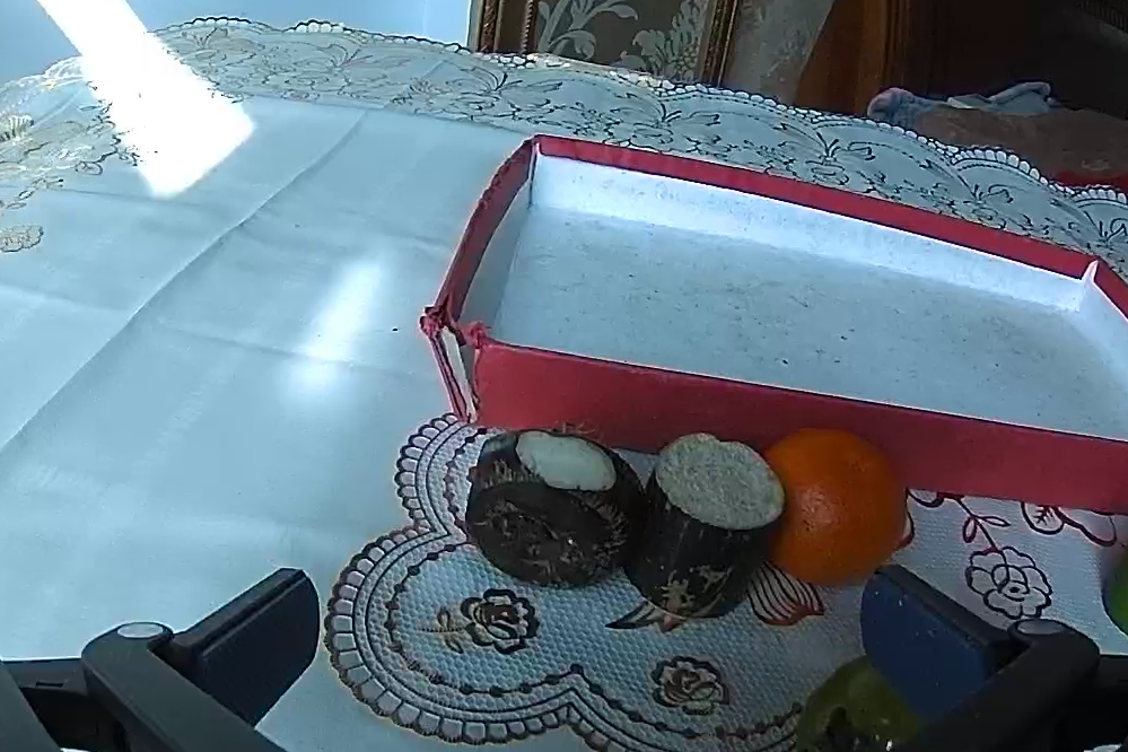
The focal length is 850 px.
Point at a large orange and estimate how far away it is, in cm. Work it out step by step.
Pixel: (841, 526)
Edges: (831, 429), (841, 583)
Size in pixels = sqrt((841 - 831)**2 + (583 - 429)**2) = 154 px
Real size ~ 4.0 cm
Depth = focal length * real size / size in pixels = 850 * 4.0 / 154 = 22.1 cm
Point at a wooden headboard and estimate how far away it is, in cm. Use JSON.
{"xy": [954, 1], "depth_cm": 126.7}
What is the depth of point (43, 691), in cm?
7.9
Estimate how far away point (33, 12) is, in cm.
63.1
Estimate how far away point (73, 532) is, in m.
0.182
